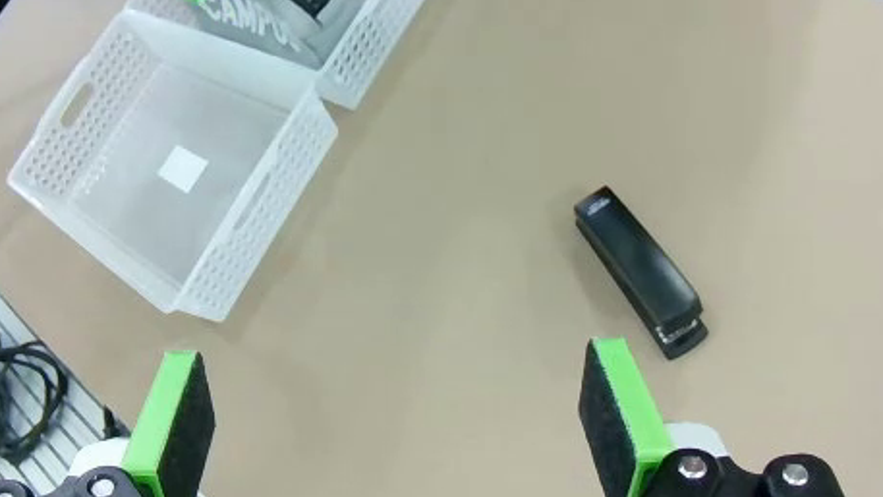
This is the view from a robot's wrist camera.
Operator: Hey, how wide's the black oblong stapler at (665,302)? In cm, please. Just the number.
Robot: 3.6
